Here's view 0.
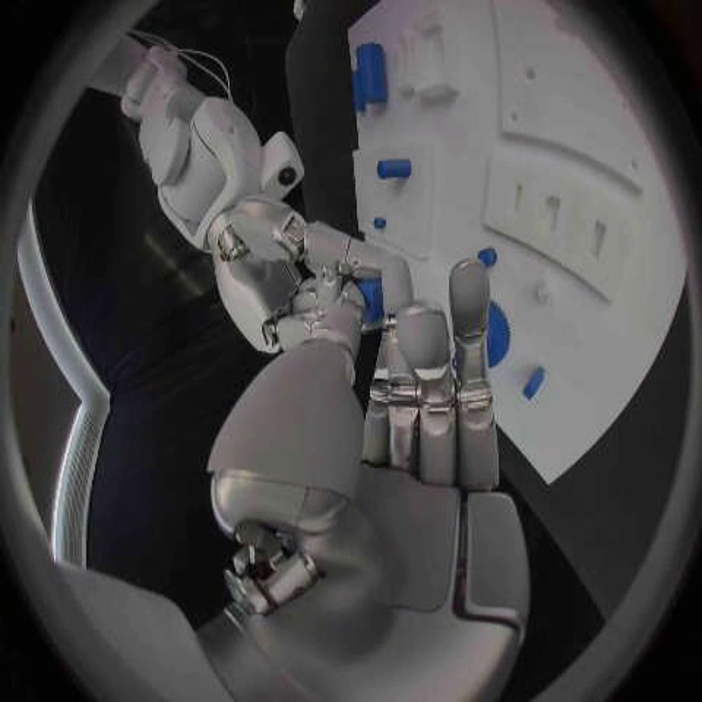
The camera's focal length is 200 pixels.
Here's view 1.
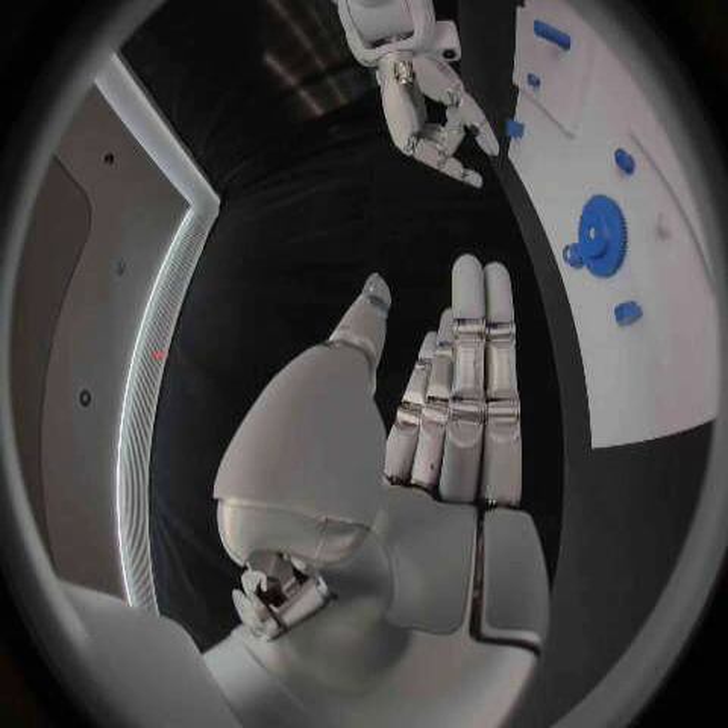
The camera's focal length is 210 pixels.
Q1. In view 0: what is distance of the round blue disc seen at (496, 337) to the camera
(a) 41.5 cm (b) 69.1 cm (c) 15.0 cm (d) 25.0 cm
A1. c

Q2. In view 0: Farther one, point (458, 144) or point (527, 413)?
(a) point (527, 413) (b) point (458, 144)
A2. a

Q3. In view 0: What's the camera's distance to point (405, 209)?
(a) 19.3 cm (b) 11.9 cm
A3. a

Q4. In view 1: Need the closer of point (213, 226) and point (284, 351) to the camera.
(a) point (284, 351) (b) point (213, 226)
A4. a

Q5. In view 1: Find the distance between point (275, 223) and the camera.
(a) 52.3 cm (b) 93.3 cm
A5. b

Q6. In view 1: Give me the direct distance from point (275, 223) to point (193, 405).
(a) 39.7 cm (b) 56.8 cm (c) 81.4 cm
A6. c

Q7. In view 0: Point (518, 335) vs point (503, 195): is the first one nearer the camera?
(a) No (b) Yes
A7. a

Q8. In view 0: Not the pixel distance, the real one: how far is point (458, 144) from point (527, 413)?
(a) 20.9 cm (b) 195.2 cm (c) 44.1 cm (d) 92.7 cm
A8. a

